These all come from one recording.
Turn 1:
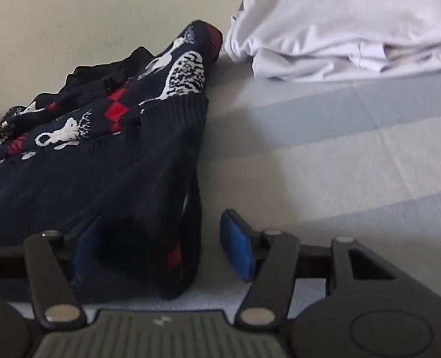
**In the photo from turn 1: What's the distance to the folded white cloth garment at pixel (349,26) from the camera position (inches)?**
9.4

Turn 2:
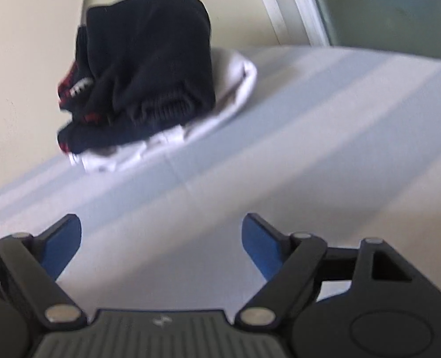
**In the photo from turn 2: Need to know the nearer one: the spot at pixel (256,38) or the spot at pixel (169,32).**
spot at pixel (169,32)

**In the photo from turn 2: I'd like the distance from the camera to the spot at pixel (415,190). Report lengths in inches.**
6.9

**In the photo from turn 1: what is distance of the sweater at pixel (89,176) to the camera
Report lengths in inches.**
7.6

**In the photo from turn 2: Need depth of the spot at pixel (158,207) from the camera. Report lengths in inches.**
10.5

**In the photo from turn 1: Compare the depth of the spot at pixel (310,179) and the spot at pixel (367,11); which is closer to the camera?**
spot at pixel (310,179)

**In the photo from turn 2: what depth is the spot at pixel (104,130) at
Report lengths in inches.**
11.8

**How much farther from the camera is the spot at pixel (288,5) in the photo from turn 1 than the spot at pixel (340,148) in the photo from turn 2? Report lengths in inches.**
1.9

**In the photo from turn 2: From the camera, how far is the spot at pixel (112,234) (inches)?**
10.2

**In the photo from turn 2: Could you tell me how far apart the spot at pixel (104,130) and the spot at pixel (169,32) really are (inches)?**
4.5

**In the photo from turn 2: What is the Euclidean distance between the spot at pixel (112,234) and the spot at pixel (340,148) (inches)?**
7.6

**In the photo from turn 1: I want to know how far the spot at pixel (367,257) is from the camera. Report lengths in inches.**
3.4

